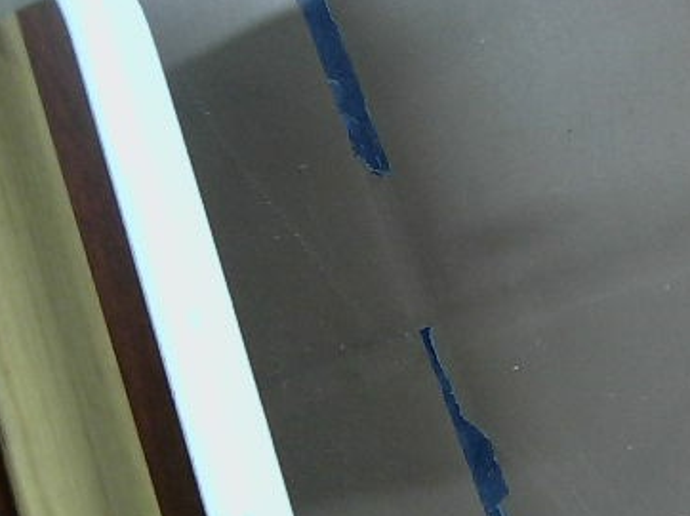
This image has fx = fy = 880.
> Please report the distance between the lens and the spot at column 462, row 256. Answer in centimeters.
Estimated at 27.9 centimeters.
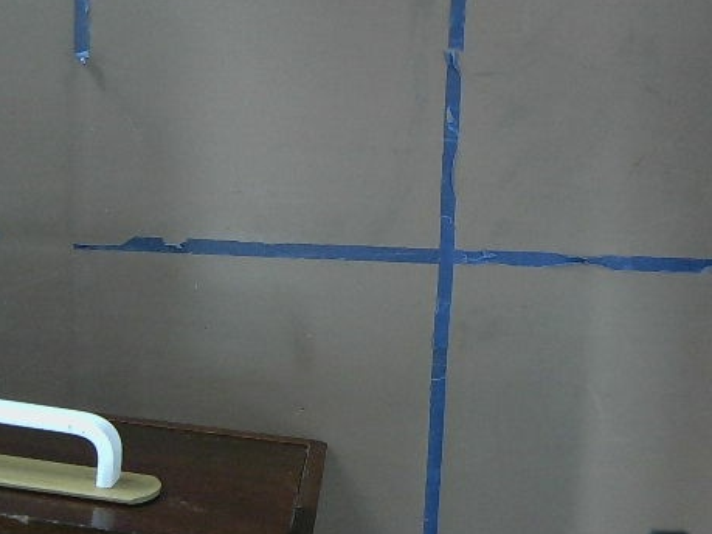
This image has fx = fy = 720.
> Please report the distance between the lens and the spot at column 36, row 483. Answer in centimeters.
Estimated at 33.0 centimeters.
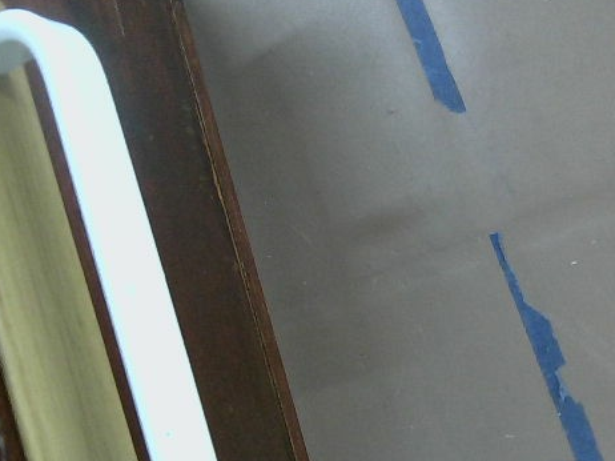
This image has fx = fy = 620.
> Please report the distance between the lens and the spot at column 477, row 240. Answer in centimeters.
Estimated at 25.7 centimeters.
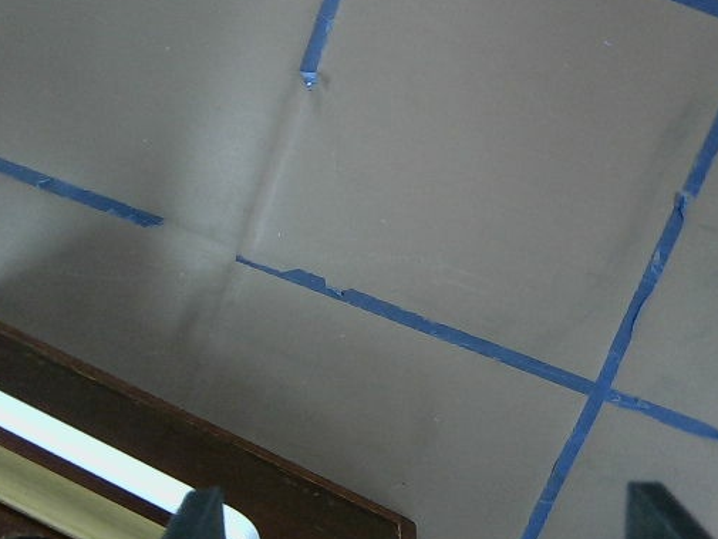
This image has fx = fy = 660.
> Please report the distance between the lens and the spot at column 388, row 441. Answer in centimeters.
Estimated at 44.1 centimeters.
